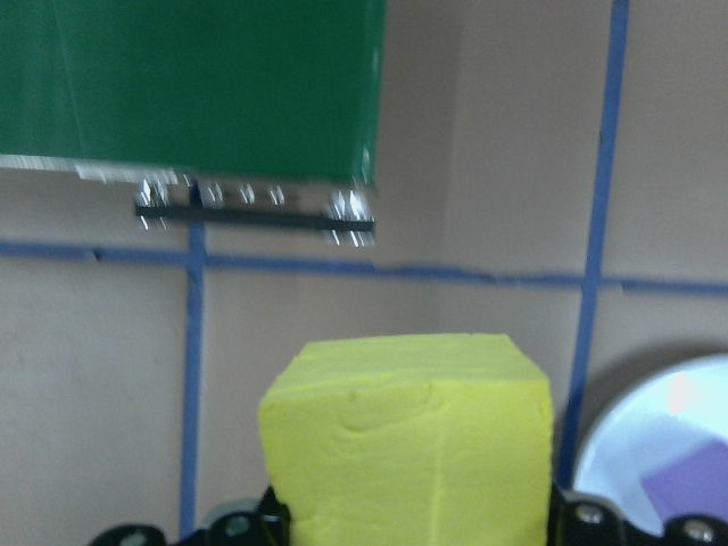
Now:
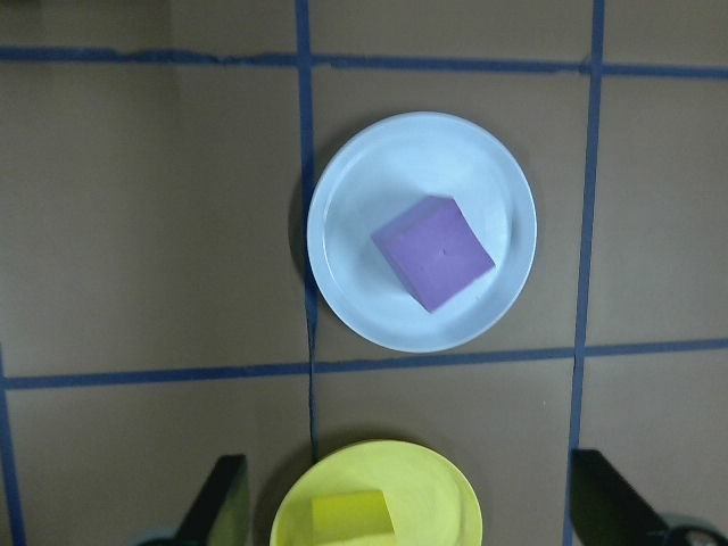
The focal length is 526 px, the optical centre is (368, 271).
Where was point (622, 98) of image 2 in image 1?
out of view
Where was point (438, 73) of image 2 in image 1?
out of view
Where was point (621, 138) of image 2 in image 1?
out of view
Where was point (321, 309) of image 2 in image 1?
out of view
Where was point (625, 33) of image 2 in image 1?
out of view
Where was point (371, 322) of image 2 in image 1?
out of view
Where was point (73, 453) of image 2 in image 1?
out of view
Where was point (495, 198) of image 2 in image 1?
out of view
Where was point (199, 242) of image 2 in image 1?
hidden
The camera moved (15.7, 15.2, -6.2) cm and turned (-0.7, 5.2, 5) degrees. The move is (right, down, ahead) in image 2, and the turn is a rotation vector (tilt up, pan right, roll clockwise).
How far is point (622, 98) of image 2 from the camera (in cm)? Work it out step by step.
Same point in image 1: out of view, so can't triangulate
Depth ≈ 44.0 cm
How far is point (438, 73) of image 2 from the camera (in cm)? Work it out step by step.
Same point in image 1: out of view, so can't triangulate
Depth ≈ 41.4 cm
